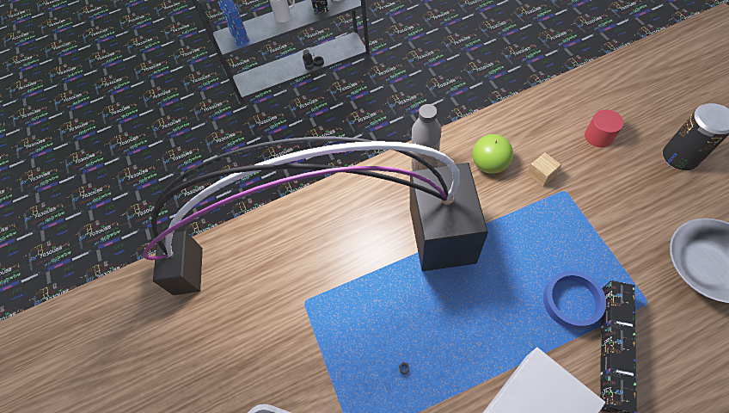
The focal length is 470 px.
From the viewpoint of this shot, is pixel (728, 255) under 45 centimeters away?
No
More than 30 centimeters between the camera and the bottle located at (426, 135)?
Yes
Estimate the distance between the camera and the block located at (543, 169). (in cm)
86.4 centimeters
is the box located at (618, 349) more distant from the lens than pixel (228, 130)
No
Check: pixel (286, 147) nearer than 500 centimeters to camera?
Yes
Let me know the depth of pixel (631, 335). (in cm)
71.0 centimeters
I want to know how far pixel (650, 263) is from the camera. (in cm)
80.4 centimeters
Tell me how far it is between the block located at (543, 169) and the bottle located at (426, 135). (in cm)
23.6 centimeters
